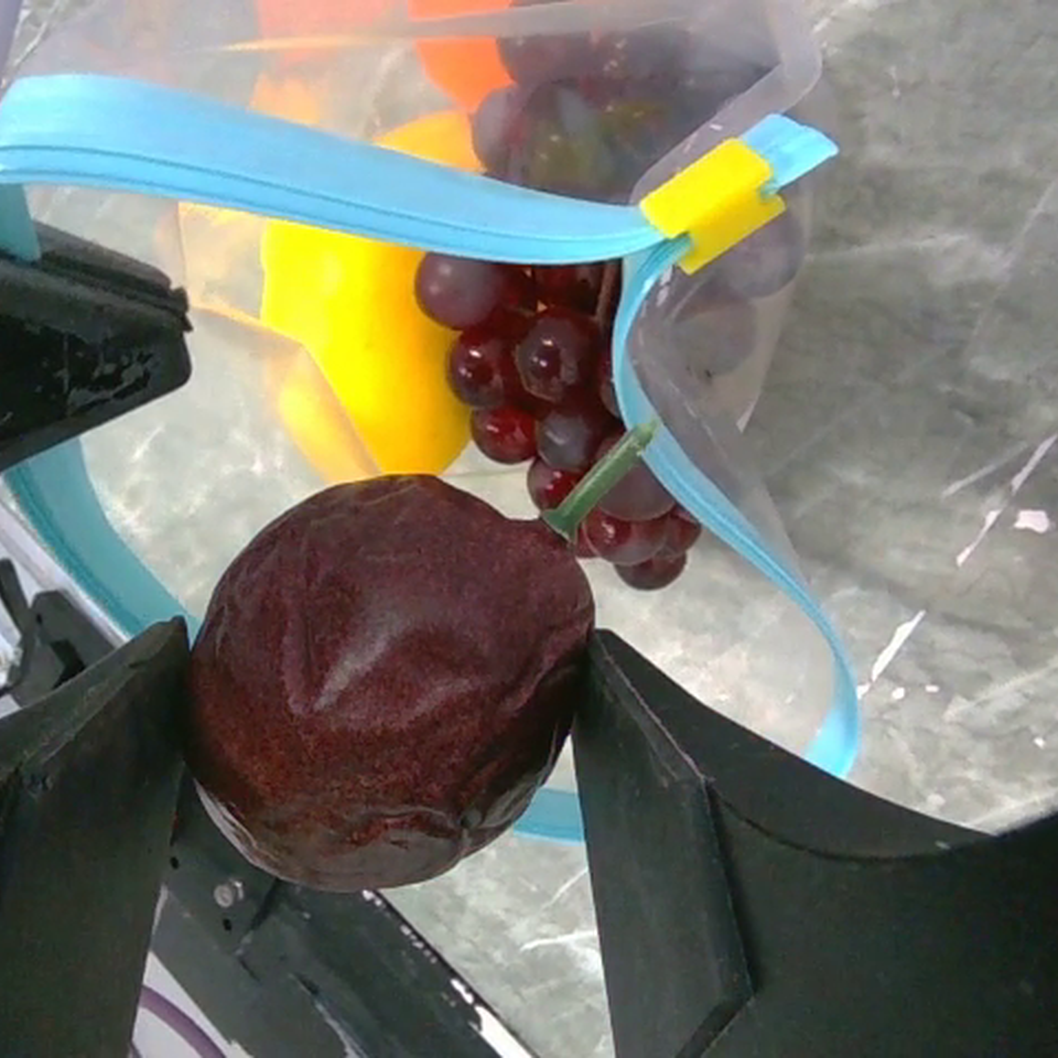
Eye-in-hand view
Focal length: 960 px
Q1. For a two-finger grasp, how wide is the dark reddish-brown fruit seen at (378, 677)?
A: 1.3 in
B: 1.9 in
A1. B

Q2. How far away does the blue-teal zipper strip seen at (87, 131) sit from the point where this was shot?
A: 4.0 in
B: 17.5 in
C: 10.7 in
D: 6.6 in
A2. A

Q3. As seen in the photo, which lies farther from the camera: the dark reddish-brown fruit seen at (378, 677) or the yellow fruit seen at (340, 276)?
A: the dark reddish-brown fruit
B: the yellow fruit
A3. B

